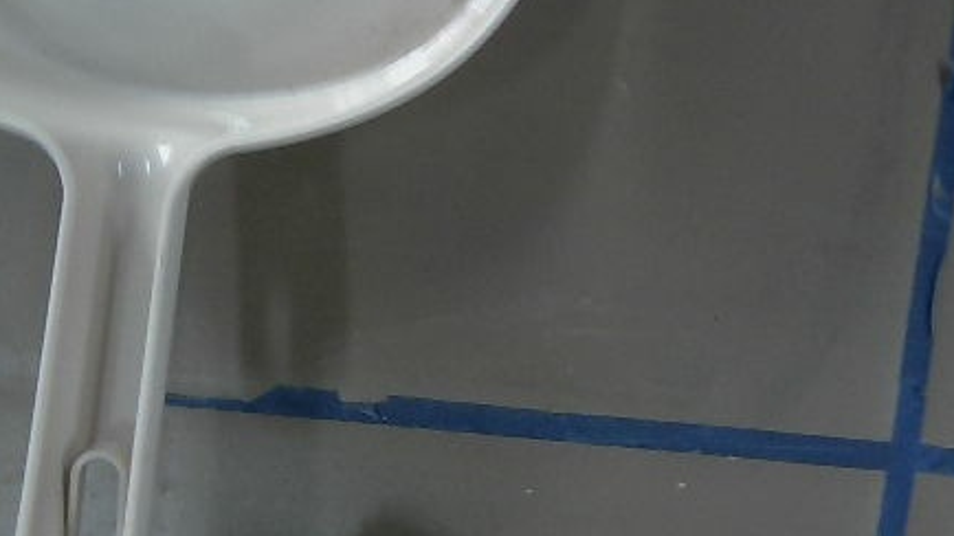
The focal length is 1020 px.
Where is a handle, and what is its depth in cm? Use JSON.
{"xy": [126, 374], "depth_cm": 27.2}
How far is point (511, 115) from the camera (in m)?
0.330
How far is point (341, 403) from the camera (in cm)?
33.8
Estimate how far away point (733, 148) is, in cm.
33.3
